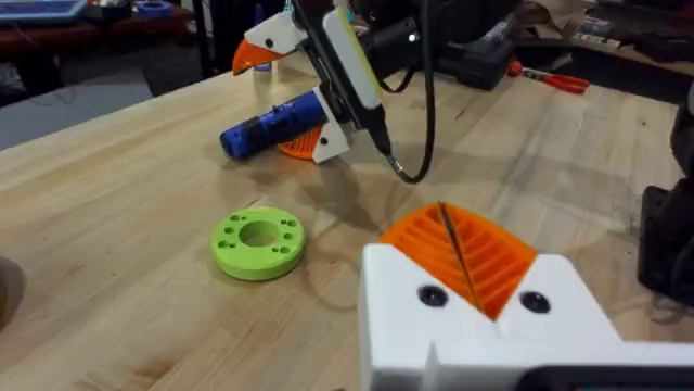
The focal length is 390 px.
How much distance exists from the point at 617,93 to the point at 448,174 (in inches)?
21.13

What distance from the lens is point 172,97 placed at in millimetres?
658

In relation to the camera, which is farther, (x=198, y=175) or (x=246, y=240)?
(x=198, y=175)

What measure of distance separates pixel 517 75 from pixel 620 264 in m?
0.552

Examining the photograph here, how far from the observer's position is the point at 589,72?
37.00 inches

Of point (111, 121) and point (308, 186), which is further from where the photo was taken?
point (111, 121)

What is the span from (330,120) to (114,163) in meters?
0.279

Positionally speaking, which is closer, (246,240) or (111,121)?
(246,240)

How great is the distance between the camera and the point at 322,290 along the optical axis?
1.185 ft

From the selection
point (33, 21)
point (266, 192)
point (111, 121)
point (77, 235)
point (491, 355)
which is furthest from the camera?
point (33, 21)

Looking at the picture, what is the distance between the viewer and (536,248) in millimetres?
426

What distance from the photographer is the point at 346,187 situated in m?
0.489

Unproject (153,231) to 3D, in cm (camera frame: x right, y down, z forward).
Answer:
(-19.6, 3.3, 40.7)

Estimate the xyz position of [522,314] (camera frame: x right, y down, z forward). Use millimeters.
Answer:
(51, 33, 112)

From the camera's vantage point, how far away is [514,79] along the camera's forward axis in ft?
2.729

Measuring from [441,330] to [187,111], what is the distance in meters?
0.609

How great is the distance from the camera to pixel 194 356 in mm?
303

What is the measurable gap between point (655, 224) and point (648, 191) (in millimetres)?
89

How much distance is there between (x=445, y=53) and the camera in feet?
2.599

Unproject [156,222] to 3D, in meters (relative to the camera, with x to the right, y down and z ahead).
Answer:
(-0.198, 0.024, 0.417)

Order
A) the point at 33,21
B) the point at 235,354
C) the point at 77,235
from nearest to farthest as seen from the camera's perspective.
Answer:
the point at 235,354, the point at 77,235, the point at 33,21

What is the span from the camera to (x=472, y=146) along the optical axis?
1.950 ft

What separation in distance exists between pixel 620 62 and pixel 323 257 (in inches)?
41.39
